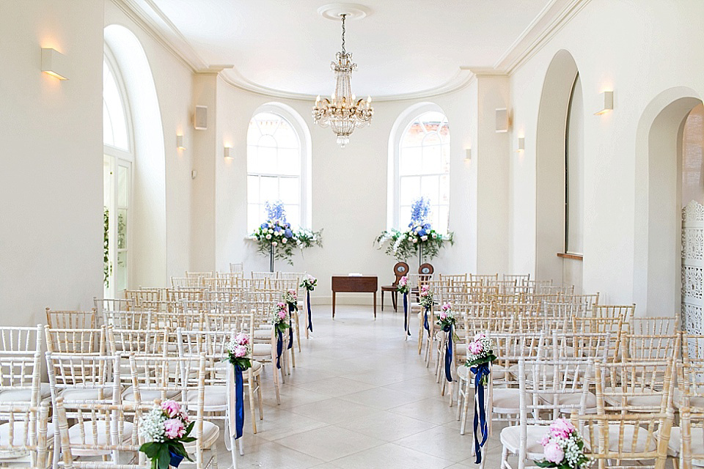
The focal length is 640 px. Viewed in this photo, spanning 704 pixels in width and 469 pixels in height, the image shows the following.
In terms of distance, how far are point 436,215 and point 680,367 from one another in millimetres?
10080

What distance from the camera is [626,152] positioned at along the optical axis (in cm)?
648

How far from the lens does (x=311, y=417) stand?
5.45m

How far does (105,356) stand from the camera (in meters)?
3.71

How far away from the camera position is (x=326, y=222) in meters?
13.5

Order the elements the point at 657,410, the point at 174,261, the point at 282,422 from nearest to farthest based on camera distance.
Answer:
the point at 657,410 → the point at 282,422 → the point at 174,261

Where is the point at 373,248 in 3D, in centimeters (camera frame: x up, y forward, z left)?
(-30, 1351, -45)

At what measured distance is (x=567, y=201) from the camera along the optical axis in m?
9.27

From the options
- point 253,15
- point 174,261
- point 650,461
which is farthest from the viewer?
point 174,261

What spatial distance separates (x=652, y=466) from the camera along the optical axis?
274cm

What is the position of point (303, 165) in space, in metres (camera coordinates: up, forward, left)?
(1.46, 13.71, 1.04)

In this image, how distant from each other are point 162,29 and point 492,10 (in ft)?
14.0

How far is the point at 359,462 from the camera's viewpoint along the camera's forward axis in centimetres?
439

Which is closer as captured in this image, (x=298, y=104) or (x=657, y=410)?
(x=657, y=410)

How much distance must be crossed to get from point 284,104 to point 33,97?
26.4ft

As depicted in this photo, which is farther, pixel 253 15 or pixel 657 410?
pixel 253 15

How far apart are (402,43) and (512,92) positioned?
2312 mm

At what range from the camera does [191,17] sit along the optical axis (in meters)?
8.23

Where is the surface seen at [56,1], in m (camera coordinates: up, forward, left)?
(2.10, 5.78, 2.65)

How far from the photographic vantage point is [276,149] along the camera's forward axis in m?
13.6

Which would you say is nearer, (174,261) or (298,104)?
(174,261)

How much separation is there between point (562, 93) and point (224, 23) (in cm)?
475

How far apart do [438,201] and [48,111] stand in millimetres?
8934
